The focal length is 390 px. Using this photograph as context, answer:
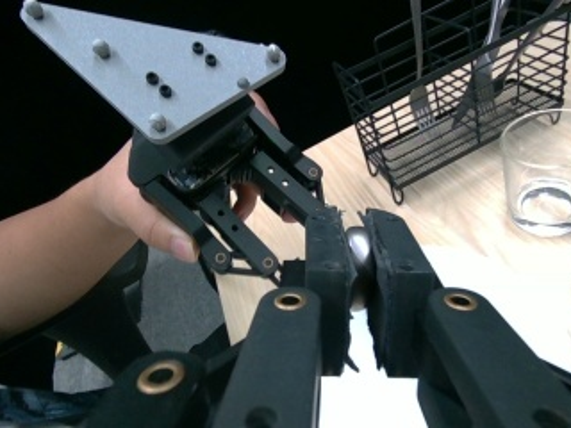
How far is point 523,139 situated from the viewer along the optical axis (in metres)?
0.317

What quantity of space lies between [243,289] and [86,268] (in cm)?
14.9

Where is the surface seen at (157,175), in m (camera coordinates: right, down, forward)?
(-0.061, -0.018, 0.191)

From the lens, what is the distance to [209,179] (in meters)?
0.191

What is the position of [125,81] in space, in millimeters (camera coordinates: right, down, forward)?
(-56, -47, 141)

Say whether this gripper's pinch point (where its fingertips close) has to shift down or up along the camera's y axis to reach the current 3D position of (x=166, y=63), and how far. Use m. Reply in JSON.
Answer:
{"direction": "up", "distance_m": 0.063}

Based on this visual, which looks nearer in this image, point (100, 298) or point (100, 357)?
point (100, 298)

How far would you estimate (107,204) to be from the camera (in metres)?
0.259

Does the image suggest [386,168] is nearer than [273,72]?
No

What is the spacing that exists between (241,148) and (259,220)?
296 millimetres

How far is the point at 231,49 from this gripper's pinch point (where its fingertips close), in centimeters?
8.9

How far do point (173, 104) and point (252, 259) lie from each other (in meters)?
0.081

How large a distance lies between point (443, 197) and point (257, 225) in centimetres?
22.0

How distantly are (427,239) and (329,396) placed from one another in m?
0.171

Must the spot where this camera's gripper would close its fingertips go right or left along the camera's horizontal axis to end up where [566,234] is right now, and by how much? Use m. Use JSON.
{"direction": "right", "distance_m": 0.221}

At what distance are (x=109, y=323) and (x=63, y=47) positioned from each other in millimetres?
384

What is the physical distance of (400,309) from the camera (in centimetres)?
7.7

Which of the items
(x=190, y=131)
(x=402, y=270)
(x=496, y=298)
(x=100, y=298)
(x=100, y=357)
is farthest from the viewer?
(x=100, y=357)

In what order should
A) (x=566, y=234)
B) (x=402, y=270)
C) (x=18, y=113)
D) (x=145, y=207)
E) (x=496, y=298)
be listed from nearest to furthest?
(x=402, y=270), (x=145, y=207), (x=496, y=298), (x=566, y=234), (x=18, y=113)

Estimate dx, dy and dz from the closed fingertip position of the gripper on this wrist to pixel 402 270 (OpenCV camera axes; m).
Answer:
(0.006, 0.003, -0.034)

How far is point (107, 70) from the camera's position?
0.462ft

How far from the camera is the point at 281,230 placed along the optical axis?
459 millimetres

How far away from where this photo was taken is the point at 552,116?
301mm

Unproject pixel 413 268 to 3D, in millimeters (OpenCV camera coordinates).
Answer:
(26, 11, 77)

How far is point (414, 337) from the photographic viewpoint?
0.255 ft

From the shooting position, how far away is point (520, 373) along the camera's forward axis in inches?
2.00

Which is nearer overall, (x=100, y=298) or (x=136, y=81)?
(x=136, y=81)
